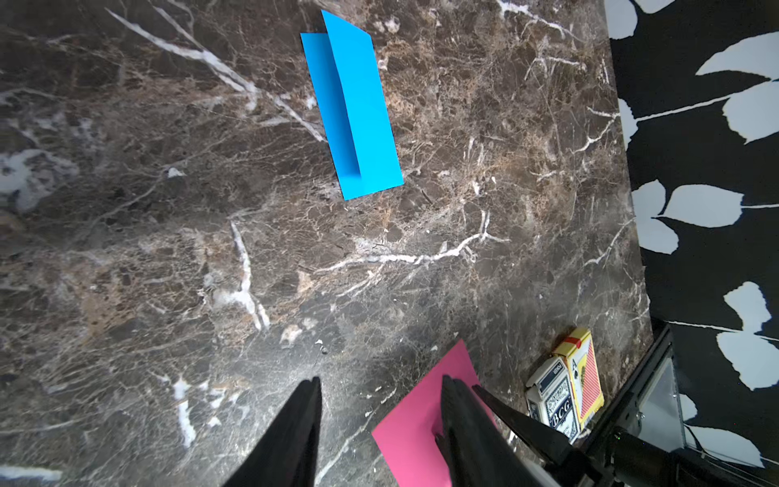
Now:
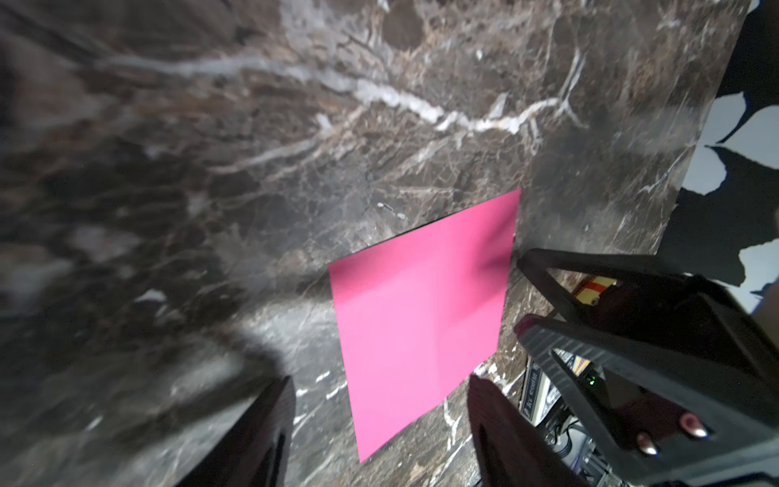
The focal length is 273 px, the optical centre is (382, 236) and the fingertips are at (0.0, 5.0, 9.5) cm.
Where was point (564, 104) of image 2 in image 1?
[485, 234]
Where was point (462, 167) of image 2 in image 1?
[431, 277]
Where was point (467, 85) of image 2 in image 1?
[425, 244]
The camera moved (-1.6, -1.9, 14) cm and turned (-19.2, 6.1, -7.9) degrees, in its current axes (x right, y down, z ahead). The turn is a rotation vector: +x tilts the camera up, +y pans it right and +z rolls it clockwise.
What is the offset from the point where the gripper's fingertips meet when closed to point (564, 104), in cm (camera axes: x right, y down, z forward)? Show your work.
Match in image 1: (485, 234)
Lens distortion: small
With the camera's turn undone = (485, 234) rotated by (19.2, -6.1, 7.9) degrees = (463, 154)
Shift in x = 463 − 564 = -101 px
Pixels from centre = 463 − 382 = 81 px
Depth = (focal length × move right − pixels from centre × move ahead) / shift = (273 × (-1.6) − 81 × 14) / (-101) = (-436.8 − 1134) / (-101) = -1570.8 / (-101) = 15.6 cm
Right of the camera ≈ 10.5 cm
Down from the camera ≈ -7.0 cm
Offset = (right, down, depth) − fingertips = (10.5, -7.0, 15.6) − (0.0, 5.0, 9.5) = (10.5, -12.0, 6.1) cm
Would the fingertips close on that exact spot? no
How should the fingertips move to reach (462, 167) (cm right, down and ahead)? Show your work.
Match in image 1: (431, 277)
Lens distortion: small
With the camera's turn undone = (431, 277) rotated by (19.2, -6.1, 7.9) degrees = (402, 189)
Shift in x = 402 − 462 = -60 px
Pixels from centre = 402 − 382 = 20 px
Depth = (focal length × move right − pixels from centre × move ahead) / shift = (273 × (-1.6) − 20 × 14) / (-60) = (-436.8 − 280) / (-60) = -716.8 / (-60) = 11.9 cm
Right of the camera ≈ 3.5 cm
Down from the camera ≈ -2.8 cm
Offset = (right, down, depth) − fingertips = (3.5, -2.8, 11.9) − (0.0, 5.0, 9.5) = (3.5, -7.8, 2.4) cm
Would the fingertips close on that exact spot? no
